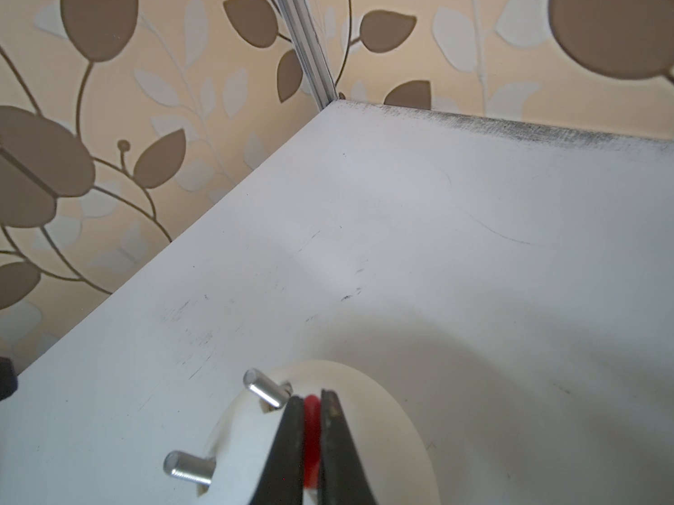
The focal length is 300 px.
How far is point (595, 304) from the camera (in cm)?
20.7
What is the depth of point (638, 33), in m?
0.25
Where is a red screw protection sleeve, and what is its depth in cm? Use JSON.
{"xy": [311, 432], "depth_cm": 7.7}
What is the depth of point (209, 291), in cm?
38.1
